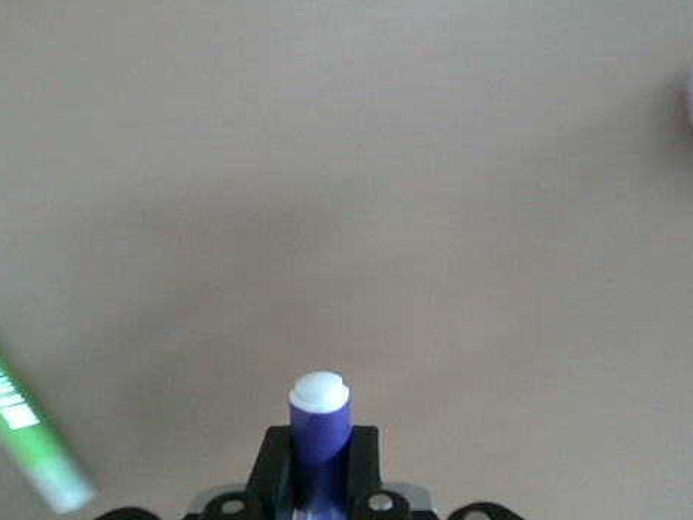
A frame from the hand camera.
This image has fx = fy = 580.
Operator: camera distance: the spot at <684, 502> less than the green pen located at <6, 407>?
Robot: No
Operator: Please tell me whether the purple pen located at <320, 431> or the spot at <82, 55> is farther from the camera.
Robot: The spot at <82, 55>
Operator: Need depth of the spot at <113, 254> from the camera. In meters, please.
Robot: 0.321 m
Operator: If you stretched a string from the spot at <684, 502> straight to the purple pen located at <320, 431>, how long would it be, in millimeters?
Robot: 393 mm
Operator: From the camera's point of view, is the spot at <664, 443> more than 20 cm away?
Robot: Yes
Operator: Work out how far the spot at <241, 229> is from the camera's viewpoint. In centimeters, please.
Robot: 32.7 cm
